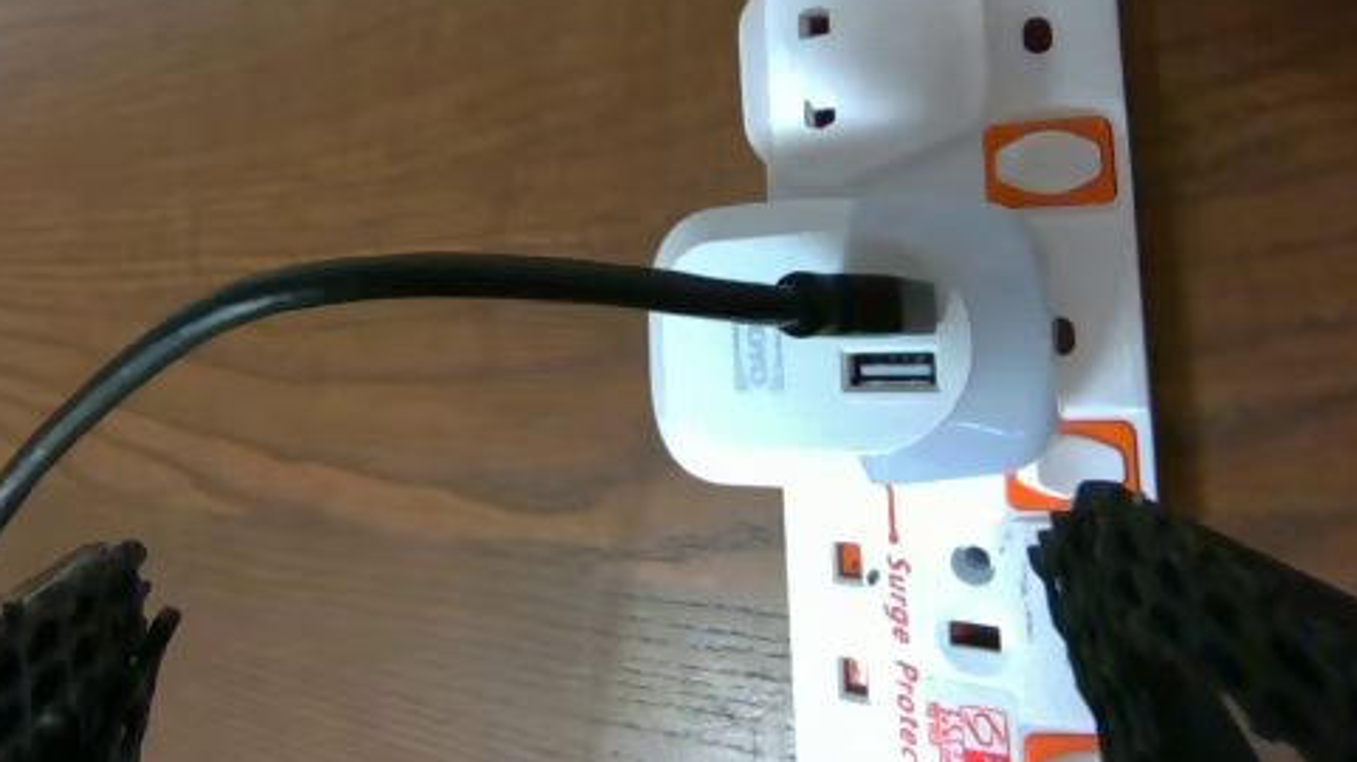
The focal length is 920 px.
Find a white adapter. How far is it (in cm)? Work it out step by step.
Location: (932, 69)
Edges: (651, 373), (1143, 333)
Span in the image = √((1143 − 651)² + (373 − 333)²) = 494 px
Real span ≈ 8.7 cm
Distance from the camera = focal length × real span / span in the image = 920 × 8.7 / 494 = 16.2 cm
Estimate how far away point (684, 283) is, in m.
0.104
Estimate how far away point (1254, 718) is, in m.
0.068
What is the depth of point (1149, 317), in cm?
17.4
